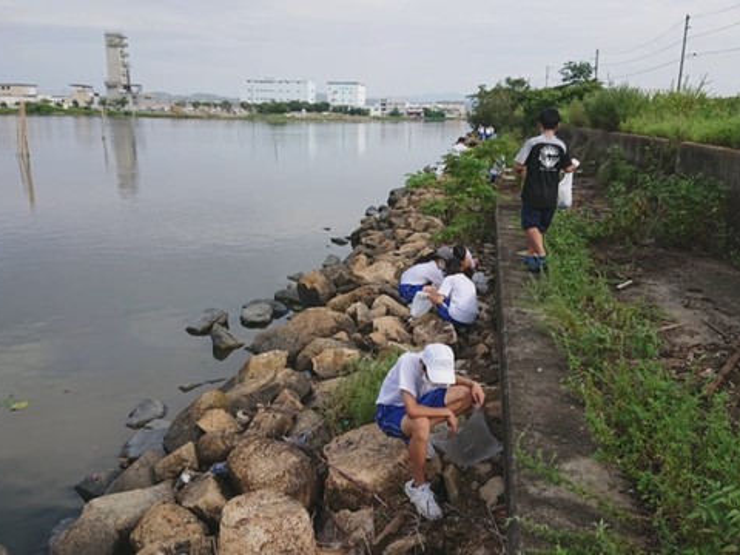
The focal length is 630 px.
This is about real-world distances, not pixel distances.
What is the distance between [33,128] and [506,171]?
57.7m

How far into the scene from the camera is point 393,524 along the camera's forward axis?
139 inches

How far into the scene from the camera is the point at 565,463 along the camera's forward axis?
9.59 ft

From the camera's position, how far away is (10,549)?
4941 mm

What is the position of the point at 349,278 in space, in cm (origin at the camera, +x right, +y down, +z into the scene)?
(-32, 1, 1003)

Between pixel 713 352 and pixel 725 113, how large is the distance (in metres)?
6.67

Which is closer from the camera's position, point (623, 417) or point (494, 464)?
point (623, 417)

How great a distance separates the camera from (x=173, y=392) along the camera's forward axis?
7.69 metres

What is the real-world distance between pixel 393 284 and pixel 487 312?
2857mm

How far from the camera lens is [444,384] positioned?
3.52 metres

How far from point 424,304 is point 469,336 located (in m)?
0.73

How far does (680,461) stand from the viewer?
2.64 meters

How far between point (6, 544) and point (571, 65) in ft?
125

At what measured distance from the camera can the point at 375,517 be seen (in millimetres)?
3682

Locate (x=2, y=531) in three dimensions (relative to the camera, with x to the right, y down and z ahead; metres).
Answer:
(-2.94, 2.03, 5.14)

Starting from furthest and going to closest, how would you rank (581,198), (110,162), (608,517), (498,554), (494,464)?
1. (110,162)
2. (581,198)
3. (494,464)
4. (498,554)
5. (608,517)

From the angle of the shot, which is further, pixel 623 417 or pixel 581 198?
pixel 581 198

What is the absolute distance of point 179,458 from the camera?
5050mm

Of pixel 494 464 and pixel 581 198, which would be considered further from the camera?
pixel 581 198

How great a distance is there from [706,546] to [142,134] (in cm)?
5667

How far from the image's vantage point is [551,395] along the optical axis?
3.56m

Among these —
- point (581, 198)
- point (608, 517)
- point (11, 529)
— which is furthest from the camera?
point (581, 198)

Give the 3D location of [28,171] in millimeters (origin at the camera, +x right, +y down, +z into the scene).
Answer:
(-14304, -4426, 26956)
